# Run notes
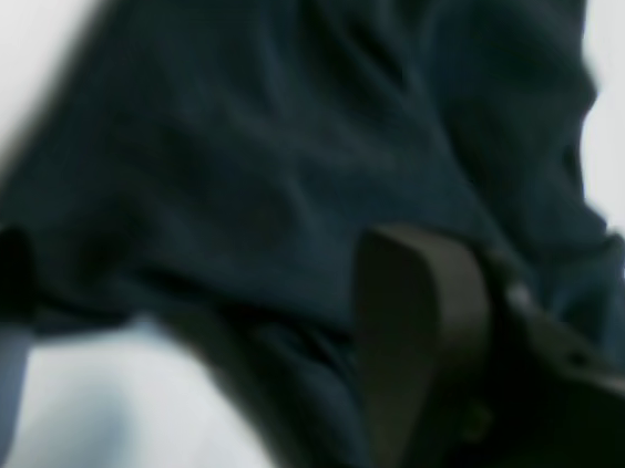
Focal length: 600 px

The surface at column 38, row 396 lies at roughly 121 millimeters from the camera.
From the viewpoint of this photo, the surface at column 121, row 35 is 136 millimeters away.
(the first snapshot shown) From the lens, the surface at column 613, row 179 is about 387 millimeters away.
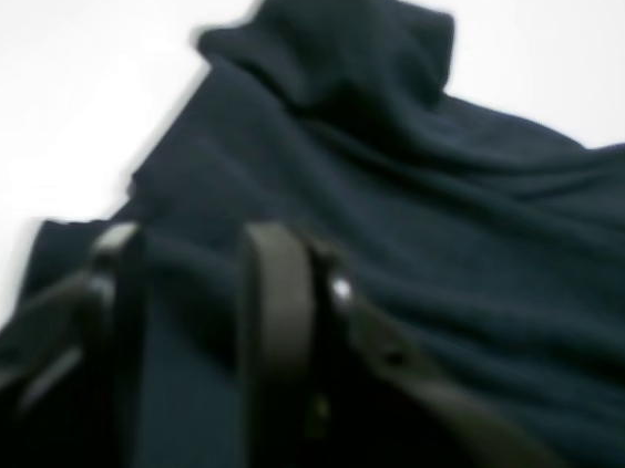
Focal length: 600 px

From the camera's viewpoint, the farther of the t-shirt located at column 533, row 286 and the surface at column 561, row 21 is the surface at column 561, row 21.
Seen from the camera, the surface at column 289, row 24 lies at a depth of 283 millimeters.
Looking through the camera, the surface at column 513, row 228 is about 270 millimeters away.
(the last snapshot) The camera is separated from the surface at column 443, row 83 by 300 millimeters.
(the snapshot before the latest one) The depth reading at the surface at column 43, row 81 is 123 millimeters.
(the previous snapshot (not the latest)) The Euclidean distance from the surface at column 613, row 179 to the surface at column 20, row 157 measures 353 millimeters.
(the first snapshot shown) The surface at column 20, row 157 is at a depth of 119 millimeters.
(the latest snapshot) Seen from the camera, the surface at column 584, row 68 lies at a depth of 340 millimeters.
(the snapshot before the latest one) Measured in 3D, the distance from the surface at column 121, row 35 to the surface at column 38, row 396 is 83 millimeters.
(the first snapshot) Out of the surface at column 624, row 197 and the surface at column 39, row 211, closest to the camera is the surface at column 39, row 211.
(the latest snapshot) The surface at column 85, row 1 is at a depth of 269 millimeters.
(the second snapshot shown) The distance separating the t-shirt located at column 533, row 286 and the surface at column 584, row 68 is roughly 138 millimeters.
